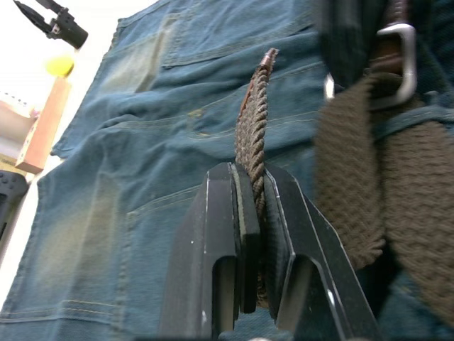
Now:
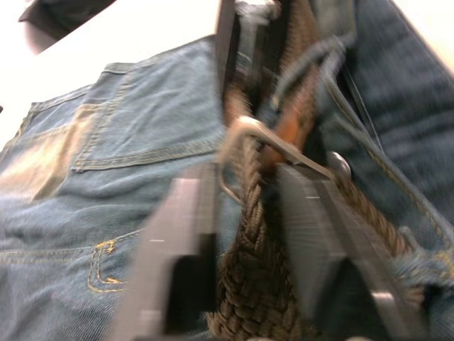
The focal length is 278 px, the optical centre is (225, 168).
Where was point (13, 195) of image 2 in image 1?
[118, 91]
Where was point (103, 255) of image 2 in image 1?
[194, 119]
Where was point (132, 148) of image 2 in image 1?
[210, 46]
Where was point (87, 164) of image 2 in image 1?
[174, 61]
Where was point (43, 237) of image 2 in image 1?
[148, 111]
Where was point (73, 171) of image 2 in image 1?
[163, 68]
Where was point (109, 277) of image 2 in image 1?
[200, 132]
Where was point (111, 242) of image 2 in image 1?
[199, 110]
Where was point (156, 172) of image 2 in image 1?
[232, 59]
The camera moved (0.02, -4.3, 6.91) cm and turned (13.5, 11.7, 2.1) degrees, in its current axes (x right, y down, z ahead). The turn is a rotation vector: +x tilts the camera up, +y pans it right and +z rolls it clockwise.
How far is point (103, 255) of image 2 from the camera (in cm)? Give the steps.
Match in image 1: (194, 119)
Lens distortion: small
Corrected for the turn = (194, 119) rotated by (-13.5, -11.7, -2.1) degrees = (134, 187)
Shift in y = 187 - 255 = -68 px
Pixels from centre = 187 - 168 = 19 px
Depth = (focal length × move down - pixels from centre × move ahead) / shift = (278 × (-4.3) - 19 × 6.91) / (-68) = (-1195.4 - 131.29) / (-68) = -1326.69 / (-68) = 19.5 cm
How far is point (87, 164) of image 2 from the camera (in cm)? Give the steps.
Match in image 1: (174, 61)
Lens distortion: small
Corrected for the turn = (174, 61) rotated by (-13.5, -11.7, -2.1) degrees = (114, 130)
Shift in y = 130 - 164 = -34 px
Pixels from centre = 130 - 168 = -38 px
Depth = (focal length × move down - pixels from centre × move ahead) / shift = (278 × (-4.3) - (-38) × 6.91) / (-34) = (-1195.4 - (-262.58)) / (-34) = -932.82 / (-34) = 27.4 cm
